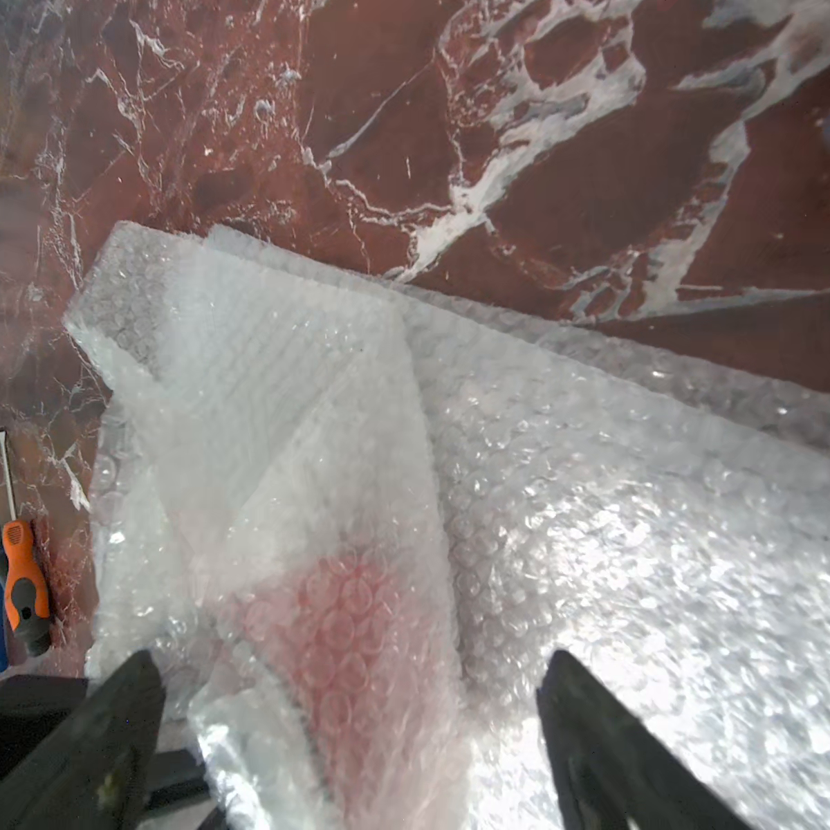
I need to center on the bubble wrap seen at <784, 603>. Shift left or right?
right

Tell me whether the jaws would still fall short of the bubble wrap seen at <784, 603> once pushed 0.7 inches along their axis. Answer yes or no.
yes

